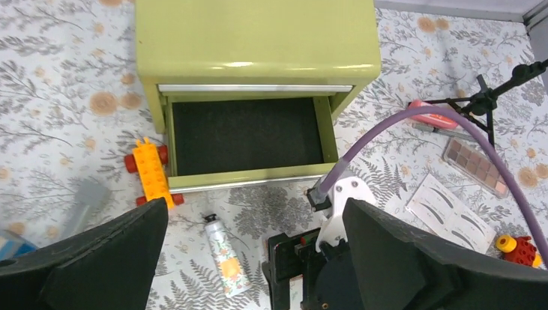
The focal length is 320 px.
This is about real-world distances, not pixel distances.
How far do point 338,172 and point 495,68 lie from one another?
23.00 inches

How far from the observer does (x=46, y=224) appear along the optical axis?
410 millimetres

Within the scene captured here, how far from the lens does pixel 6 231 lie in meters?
0.39

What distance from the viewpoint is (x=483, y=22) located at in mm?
725

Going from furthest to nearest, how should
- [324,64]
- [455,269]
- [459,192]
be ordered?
[459,192] → [324,64] → [455,269]

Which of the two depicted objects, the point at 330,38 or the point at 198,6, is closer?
the point at 198,6

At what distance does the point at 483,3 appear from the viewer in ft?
2.43

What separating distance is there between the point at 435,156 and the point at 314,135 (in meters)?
0.23

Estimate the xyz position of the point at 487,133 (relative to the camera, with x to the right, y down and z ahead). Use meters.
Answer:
(0.378, -0.037, 0.585)

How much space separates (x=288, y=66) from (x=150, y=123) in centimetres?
24.6

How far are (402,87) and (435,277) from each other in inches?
23.54

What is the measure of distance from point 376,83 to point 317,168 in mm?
258

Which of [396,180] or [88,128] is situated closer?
[88,128]

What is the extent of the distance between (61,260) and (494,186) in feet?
2.23

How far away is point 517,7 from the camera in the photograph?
2.516ft

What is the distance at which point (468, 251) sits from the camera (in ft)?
0.29

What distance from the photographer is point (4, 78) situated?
46.0 cm

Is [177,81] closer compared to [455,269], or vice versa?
[455,269]

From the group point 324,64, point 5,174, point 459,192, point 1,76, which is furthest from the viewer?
point 459,192

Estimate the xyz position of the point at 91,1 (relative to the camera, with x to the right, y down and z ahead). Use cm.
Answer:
(-30.7, -25.8, 53.3)

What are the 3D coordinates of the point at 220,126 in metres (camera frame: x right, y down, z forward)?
(-0.083, -0.043, 0.490)

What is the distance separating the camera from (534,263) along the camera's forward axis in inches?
20.62

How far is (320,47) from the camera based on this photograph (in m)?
0.37
